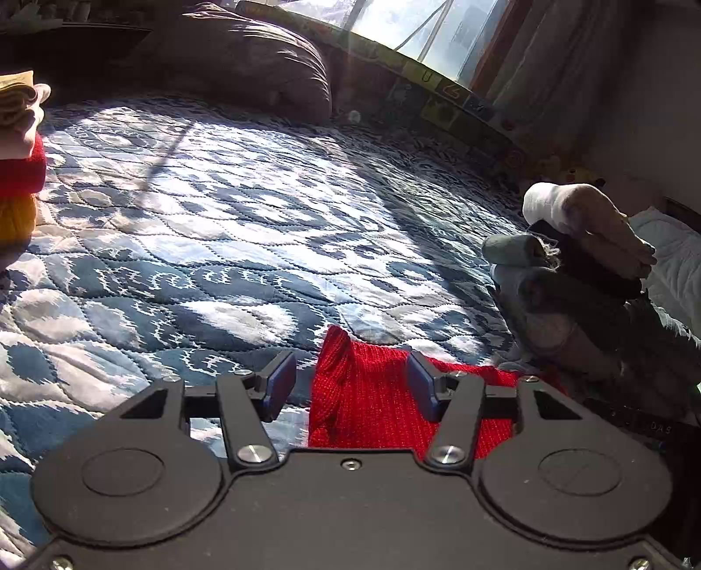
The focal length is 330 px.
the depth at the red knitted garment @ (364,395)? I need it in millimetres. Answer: Approx. 194 millimetres.
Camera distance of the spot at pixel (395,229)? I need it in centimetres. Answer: Approx. 48.3 centimetres.
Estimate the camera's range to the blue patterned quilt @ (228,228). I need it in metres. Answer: Approx. 0.307 metres.
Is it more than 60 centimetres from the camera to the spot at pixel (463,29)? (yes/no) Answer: Yes.
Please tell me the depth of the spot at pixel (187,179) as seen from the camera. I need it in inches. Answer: Approx. 13.9 inches.
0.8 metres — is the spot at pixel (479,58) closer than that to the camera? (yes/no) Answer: No.
